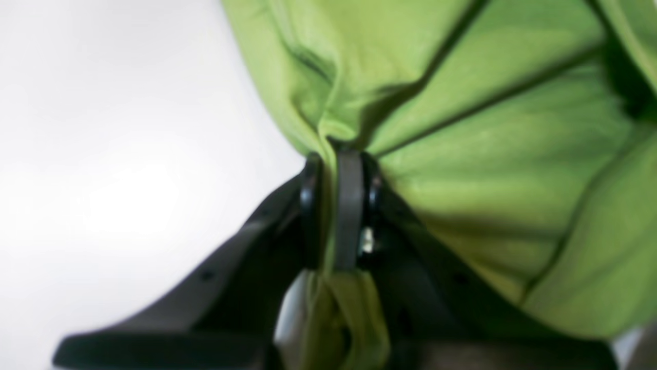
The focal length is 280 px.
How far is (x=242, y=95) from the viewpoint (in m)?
0.13

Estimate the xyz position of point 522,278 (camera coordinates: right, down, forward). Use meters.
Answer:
(0.080, 0.038, 0.117)

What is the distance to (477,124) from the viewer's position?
0.387ft

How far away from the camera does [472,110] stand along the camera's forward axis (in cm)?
11.7

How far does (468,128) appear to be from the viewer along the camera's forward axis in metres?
0.12

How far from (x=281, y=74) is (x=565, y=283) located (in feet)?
0.48

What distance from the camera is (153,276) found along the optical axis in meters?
0.12

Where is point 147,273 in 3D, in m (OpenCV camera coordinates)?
(-0.082, 0.038, 0.122)

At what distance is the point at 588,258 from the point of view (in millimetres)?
114

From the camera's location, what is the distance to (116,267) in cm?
12.1

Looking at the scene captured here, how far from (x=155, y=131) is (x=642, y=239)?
0.21 meters

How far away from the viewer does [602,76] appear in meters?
0.12

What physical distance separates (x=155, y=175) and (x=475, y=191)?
0.14 metres

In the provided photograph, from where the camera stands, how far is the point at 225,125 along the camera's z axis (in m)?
0.13

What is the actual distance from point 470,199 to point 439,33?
0.227 feet

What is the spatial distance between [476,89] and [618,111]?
6.6cm

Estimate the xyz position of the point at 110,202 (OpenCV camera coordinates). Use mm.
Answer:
(-98, 6, 121)

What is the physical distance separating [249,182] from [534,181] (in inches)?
4.85
